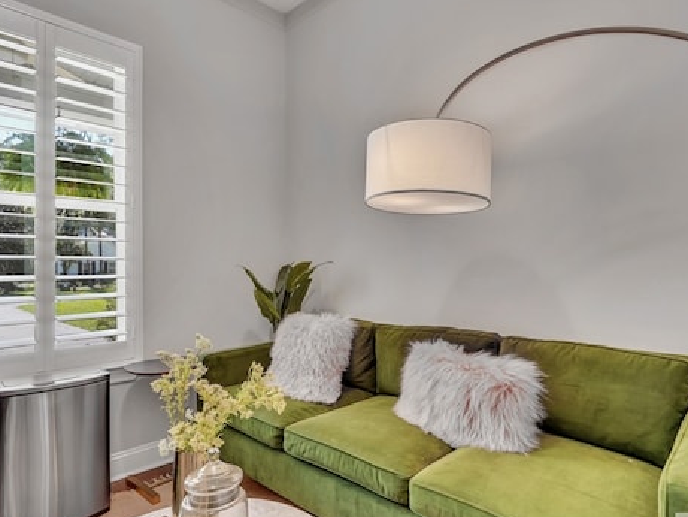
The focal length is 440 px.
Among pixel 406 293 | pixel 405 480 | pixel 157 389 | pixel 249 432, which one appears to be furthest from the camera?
pixel 406 293

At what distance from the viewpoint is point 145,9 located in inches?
104

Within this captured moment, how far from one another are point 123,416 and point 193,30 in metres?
2.45

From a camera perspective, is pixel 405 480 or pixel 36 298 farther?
pixel 36 298

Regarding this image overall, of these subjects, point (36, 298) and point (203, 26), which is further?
point (203, 26)

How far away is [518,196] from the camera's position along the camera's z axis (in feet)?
7.18

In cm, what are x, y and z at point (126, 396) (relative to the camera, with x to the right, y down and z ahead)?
(-127, 81, 257)

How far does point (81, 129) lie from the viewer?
2.36 meters

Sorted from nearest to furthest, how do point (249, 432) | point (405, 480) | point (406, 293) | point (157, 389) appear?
1. point (157, 389)
2. point (405, 480)
3. point (249, 432)
4. point (406, 293)

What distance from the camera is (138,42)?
2.62 meters

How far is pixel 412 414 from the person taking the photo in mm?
1901

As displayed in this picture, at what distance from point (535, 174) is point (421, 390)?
1181 millimetres

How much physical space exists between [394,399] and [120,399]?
1584mm

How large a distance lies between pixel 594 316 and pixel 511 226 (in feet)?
1.87

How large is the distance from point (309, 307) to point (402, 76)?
170cm

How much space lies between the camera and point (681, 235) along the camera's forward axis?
1738 mm

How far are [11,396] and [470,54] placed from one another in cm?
279

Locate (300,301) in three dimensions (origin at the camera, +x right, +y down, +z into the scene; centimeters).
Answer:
(-29, 29, 299)

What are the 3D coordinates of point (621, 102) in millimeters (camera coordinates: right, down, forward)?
(1203, -675, 1867)

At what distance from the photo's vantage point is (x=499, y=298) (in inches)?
89.0

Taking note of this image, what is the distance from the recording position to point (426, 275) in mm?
2561

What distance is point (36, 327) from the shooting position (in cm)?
220

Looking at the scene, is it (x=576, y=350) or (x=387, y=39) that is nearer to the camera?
(x=576, y=350)
